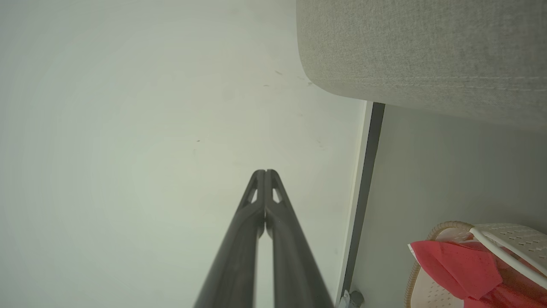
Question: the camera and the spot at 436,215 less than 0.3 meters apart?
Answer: no

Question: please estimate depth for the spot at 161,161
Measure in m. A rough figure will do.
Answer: 0.64

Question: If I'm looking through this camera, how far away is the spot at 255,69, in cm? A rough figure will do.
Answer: 57

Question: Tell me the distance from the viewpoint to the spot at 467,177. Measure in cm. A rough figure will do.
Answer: 43

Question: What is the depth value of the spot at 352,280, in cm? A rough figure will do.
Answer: 96

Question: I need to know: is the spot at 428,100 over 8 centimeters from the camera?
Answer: yes

